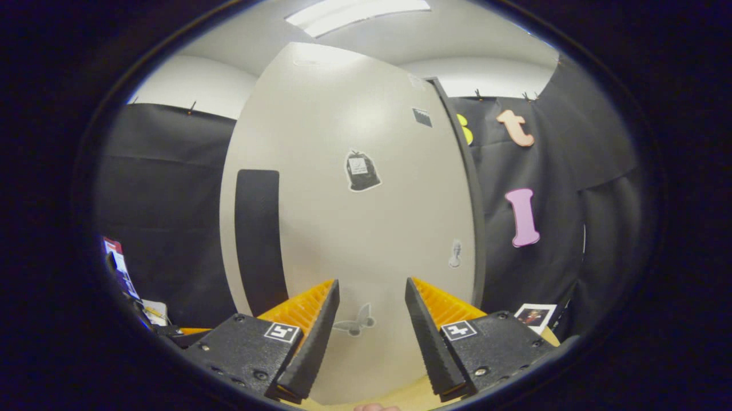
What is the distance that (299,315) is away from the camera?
0.081 meters

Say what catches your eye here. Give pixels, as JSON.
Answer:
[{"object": "book", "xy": [534, 315]}]

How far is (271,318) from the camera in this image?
0.234 feet

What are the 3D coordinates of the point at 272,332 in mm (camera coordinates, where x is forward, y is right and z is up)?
(54, -41, -60)

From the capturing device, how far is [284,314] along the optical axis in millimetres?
78

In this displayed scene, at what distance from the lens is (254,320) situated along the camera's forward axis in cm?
6.0

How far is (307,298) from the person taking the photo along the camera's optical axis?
0.102 metres

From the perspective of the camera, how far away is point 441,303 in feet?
0.303

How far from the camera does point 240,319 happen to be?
2.27 inches

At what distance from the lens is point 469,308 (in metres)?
0.079
